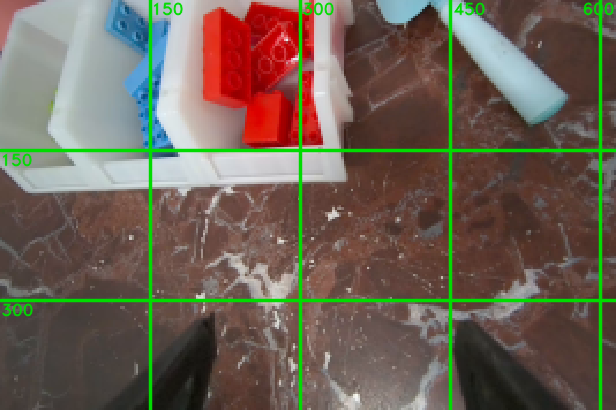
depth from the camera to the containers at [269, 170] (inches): 8.5
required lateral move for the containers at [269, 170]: left
